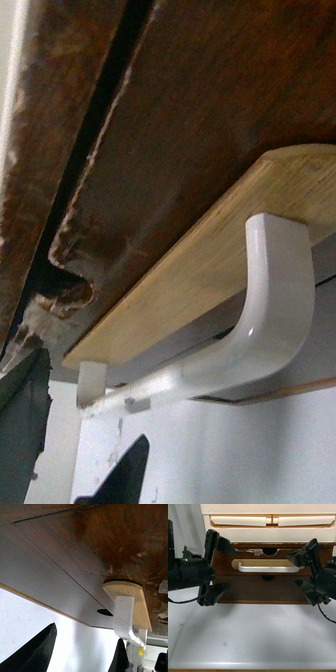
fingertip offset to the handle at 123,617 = 0.008 m right, 0.002 m up and 0.005 m forward
